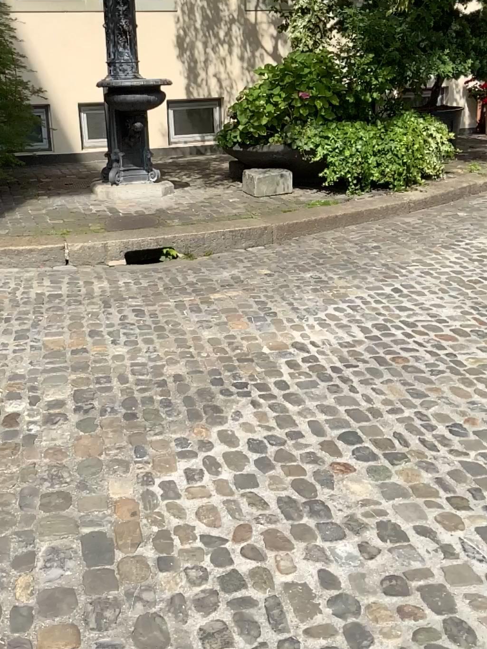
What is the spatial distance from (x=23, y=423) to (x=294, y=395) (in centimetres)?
107

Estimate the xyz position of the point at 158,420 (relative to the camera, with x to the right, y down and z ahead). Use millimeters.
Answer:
(-322, 365, 2890)

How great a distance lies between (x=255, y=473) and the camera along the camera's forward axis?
252 centimetres

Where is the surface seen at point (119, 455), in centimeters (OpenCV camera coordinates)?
(-43, 46, 263)

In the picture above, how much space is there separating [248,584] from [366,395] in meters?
1.25

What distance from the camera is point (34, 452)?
2.64 meters

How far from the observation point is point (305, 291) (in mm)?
4566

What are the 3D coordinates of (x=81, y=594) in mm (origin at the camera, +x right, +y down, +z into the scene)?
(-417, 691, 1947)

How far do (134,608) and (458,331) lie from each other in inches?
96.2

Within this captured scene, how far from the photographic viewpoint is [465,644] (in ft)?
5.98

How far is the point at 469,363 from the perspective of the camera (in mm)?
3409

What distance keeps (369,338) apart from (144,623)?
7.10ft

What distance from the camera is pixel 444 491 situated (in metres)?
2.42

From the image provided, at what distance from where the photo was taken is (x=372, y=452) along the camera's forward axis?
2.65 metres

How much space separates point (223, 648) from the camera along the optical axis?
70.3 inches

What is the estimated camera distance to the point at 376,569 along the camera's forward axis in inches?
81.2
